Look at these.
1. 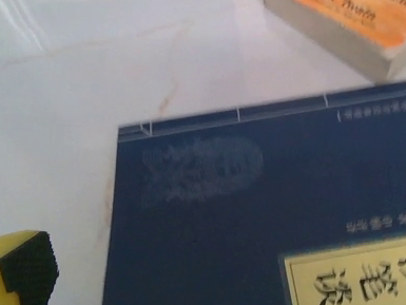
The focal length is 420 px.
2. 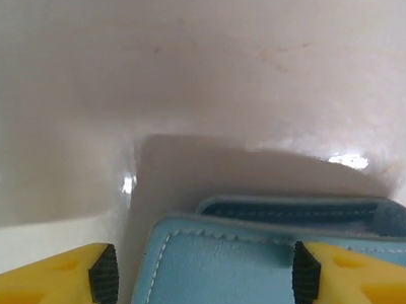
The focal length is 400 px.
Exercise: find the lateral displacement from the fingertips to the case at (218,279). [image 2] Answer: The TCP must translate sideways to align with the case at (218,279), by 0.3 cm to the right.
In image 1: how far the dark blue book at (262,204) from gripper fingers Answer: Measured at the fingertips, my distance to the dark blue book at (262,204) is 10.4 cm.
